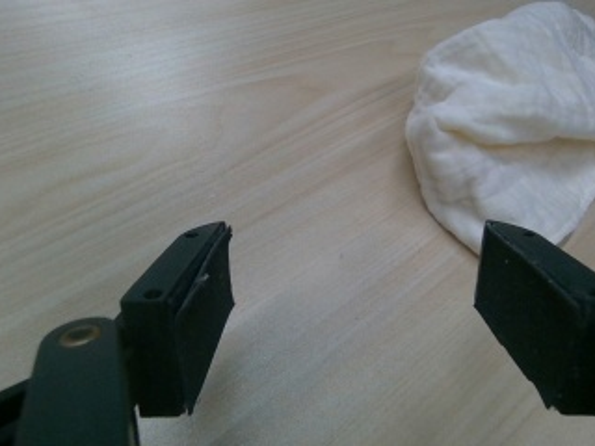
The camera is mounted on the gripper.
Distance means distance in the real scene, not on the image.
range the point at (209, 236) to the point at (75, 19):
7.5 inches
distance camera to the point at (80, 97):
7.2 inches
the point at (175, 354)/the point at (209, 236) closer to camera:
the point at (175, 354)
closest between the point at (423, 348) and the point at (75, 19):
the point at (423, 348)
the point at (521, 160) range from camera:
7.0 inches
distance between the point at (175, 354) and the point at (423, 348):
3.8 inches
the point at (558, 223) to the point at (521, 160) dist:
1.3 inches
